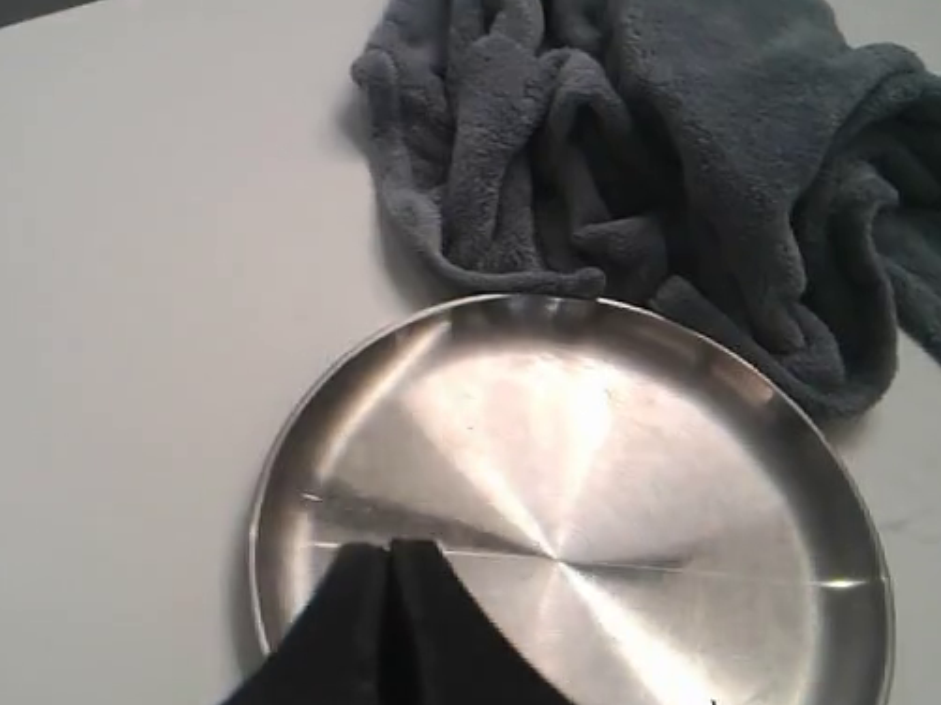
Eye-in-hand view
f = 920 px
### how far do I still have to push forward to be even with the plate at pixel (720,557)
24.2 cm

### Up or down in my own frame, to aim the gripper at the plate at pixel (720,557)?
down

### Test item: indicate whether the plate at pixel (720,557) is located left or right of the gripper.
right

